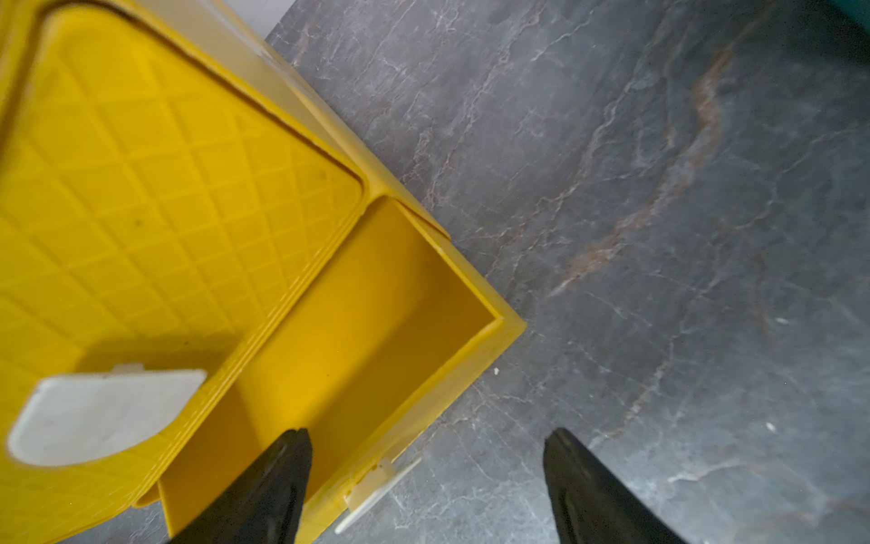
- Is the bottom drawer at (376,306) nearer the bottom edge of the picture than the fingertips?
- No.
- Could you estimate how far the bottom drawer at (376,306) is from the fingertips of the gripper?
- 0.097 m.
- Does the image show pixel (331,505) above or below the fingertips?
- Below.
